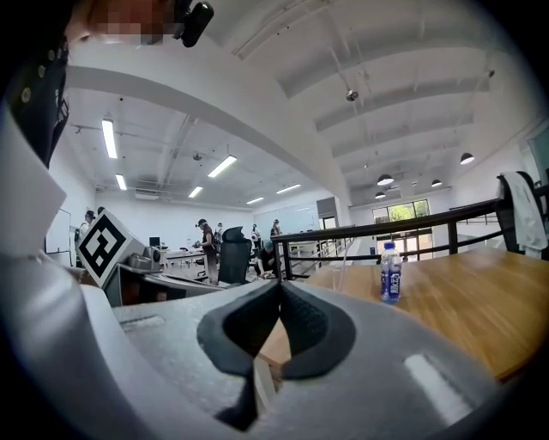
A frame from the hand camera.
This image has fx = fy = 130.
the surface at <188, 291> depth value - 111 mm
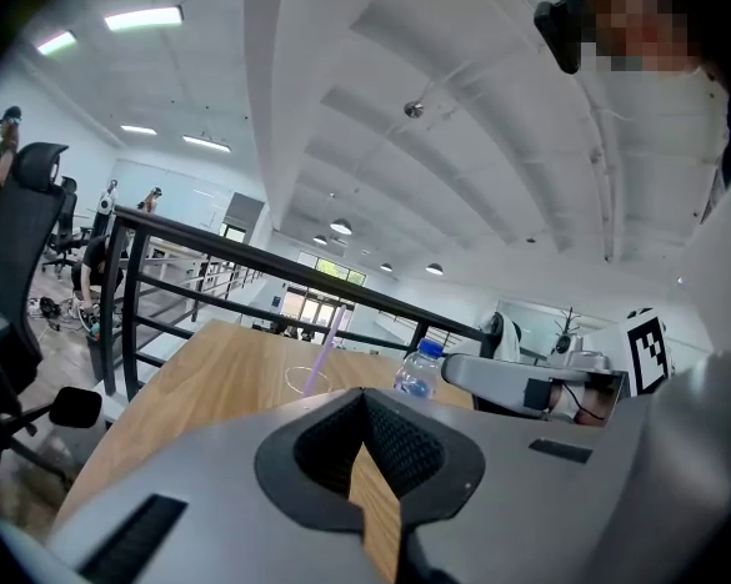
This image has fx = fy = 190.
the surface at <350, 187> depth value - 4934 mm
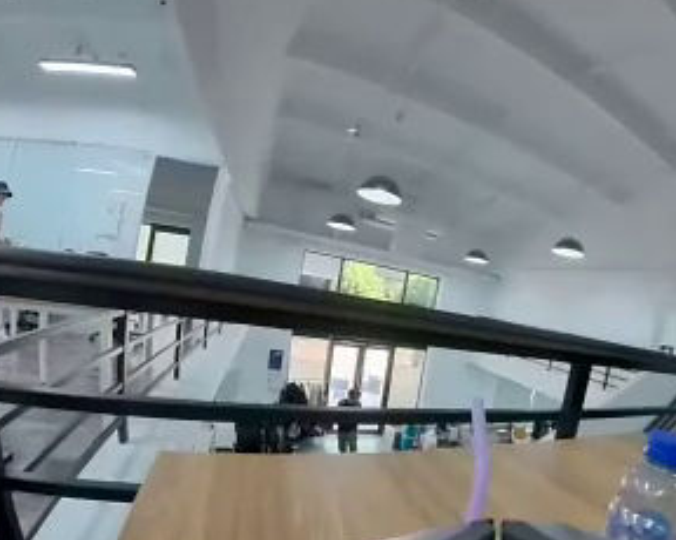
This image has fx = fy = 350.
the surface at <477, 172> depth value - 5957 mm
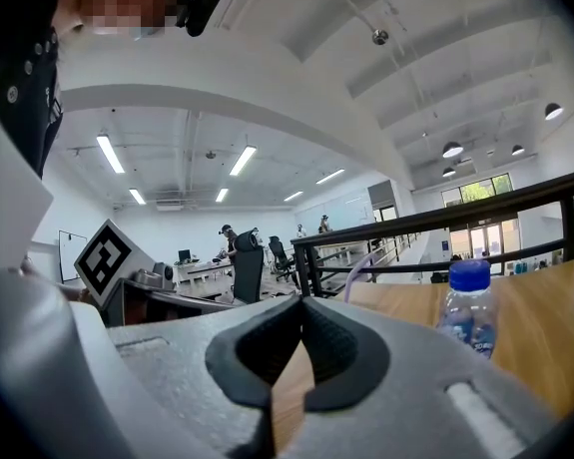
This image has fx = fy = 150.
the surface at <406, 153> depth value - 4357 mm
